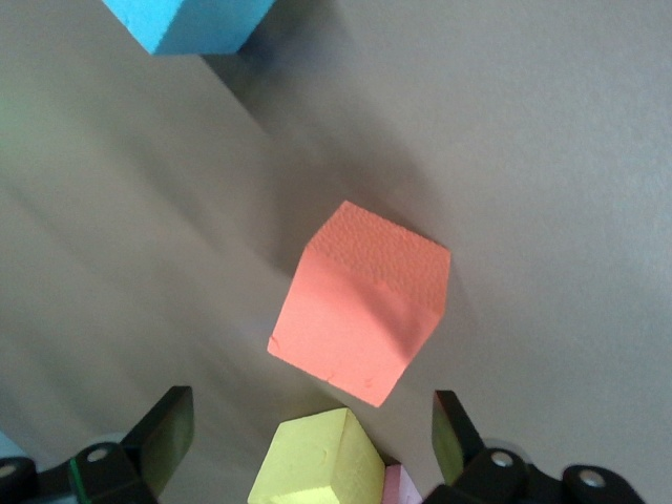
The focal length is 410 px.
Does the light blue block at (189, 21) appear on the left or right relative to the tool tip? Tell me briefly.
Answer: Left!
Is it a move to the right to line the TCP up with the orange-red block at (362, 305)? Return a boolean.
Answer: true
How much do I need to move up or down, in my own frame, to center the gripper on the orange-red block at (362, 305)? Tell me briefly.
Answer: 43 mm up in the tool frame.
